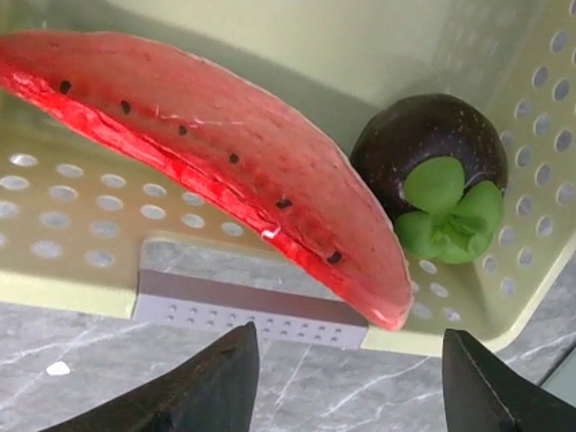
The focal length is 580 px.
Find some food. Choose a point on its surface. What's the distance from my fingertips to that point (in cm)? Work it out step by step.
Where the fingertips would meet: at (350, 339), depth ≈ 14.9 cm
Food: at (159, 103), depth ≈ 18.5 cm
Ahead = object depth − fingertip depth = 18.5 − 14.9 = 3.6 cm
Right of the fingertips ≈ -6.2 cm
Down from the fingertips ≈ -7.0 cm
Total distance = √(ahead² + right² + down²) = √(3.6² + (-6.2)² + (-7.0)²) = 10.0 cm
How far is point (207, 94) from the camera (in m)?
0.198
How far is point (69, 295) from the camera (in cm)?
16.9
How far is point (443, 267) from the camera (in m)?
0.261
